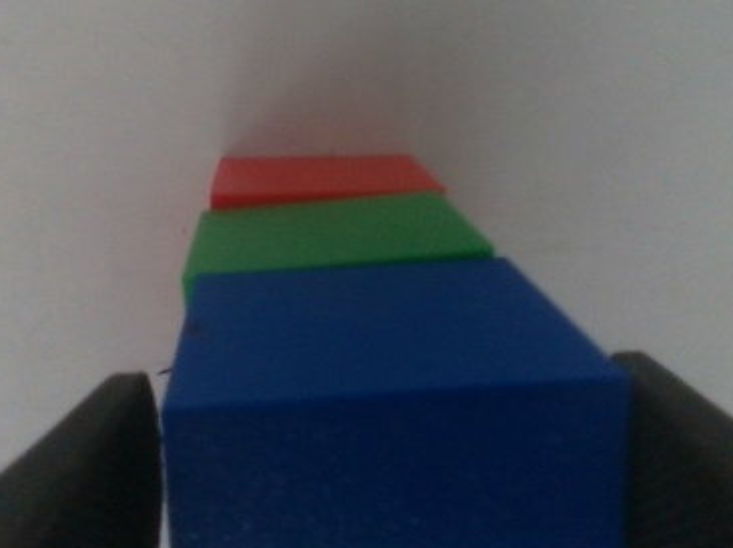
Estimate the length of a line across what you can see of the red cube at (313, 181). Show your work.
Real size ≈ 5.4 cm
Endpoints: (213, 183), (434, 179)
Size in the image = √((434 - 213)² + (183 - 179)²) = 221 px
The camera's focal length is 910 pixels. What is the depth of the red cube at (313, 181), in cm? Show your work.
Depth = focal length × real size / size in the image = 910 × 5.4 / 221 = 22.2 cm
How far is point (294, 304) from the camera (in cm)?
14.5
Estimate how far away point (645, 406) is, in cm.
10.3
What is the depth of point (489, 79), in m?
0.235
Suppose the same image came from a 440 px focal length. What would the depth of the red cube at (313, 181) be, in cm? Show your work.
Depth = focal length × real size / size in the image = 440 × 5.4 / 221 = 10.8 cm
